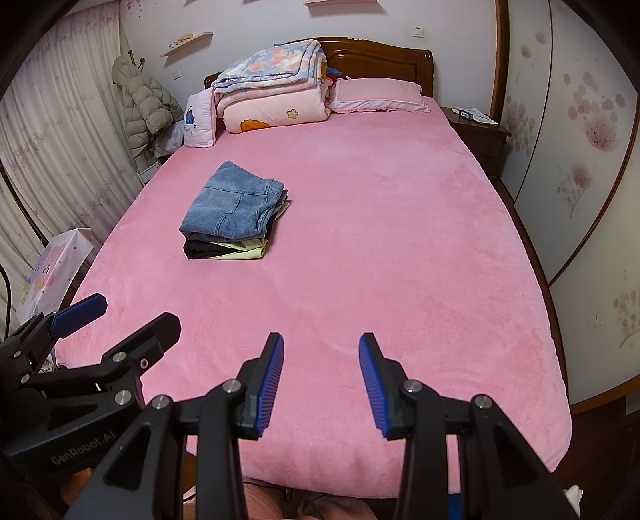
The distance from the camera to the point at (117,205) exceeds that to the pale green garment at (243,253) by 0.846 metres.
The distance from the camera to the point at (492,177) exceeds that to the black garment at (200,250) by 0.826 metres.
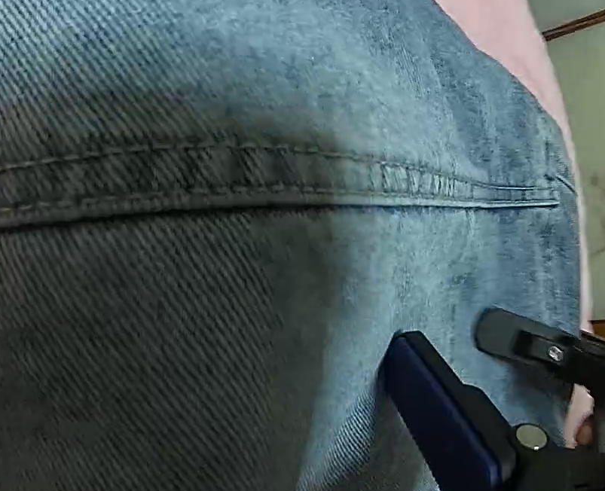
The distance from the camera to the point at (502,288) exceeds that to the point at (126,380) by 0.136 metres.
